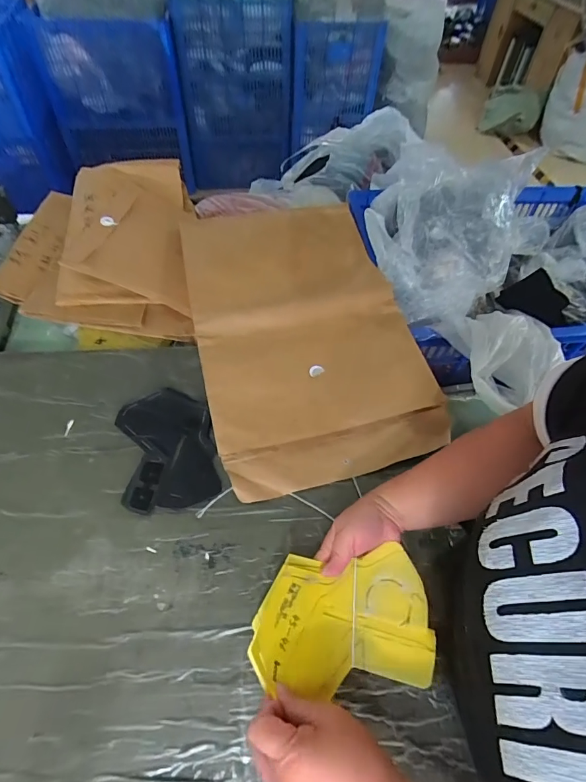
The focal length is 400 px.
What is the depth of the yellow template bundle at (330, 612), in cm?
42.0
